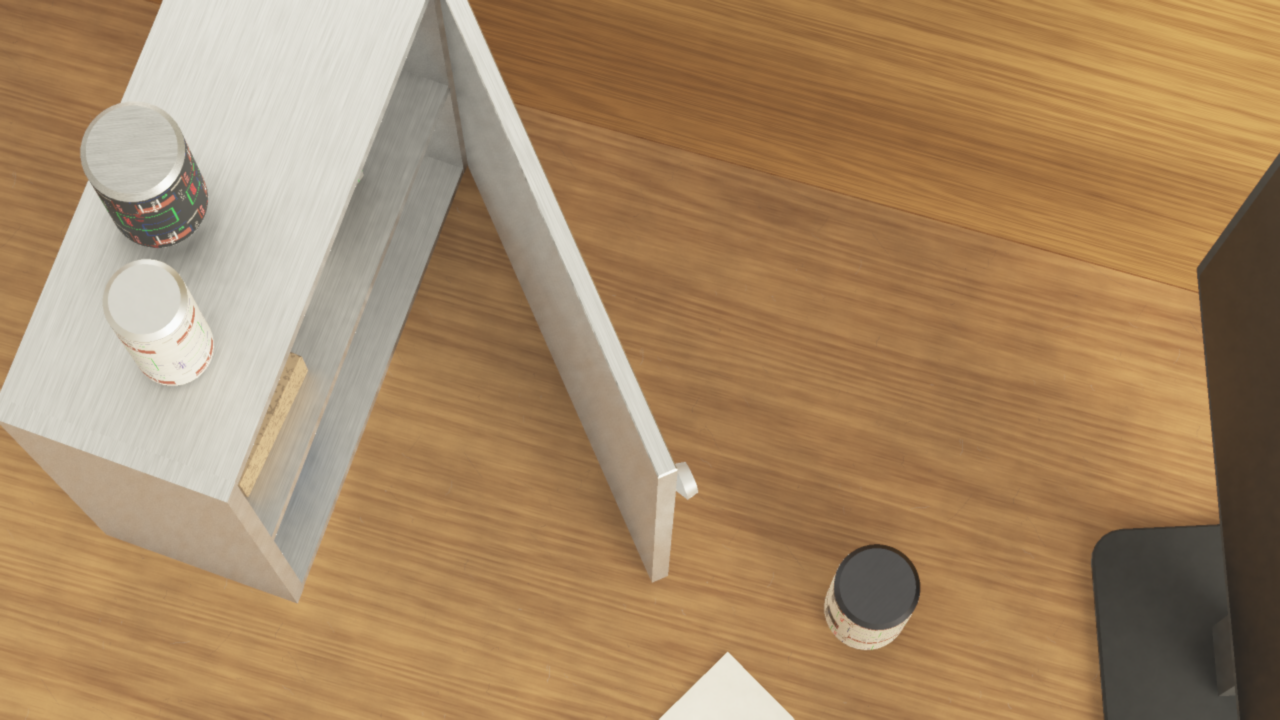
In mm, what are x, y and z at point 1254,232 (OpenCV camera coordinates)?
(434, -90, 2195)

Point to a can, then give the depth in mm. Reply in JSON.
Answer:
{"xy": [872, 596], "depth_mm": 2356}

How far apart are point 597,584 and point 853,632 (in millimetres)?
218

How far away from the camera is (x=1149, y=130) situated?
8.479 ft

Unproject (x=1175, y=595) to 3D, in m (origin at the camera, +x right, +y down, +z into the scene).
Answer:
(0.426, 0.187, 2.471)

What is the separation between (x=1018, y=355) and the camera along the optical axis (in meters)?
2.524

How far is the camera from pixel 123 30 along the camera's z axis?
101.64 inches

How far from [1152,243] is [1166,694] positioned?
56.8 centimetres

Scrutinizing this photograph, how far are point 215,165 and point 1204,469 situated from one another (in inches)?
34.55

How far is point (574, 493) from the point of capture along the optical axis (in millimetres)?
2497

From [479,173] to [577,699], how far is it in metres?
0.424

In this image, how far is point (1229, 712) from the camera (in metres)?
2.451

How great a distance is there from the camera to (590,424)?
2.419 metres

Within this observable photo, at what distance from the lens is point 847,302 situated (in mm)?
2533

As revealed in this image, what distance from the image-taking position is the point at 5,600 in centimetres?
247.5

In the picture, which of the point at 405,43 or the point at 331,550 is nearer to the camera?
the point at 405,43

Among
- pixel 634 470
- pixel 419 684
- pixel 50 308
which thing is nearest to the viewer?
pixel 50 308

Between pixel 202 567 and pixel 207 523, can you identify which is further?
pixel 202 567
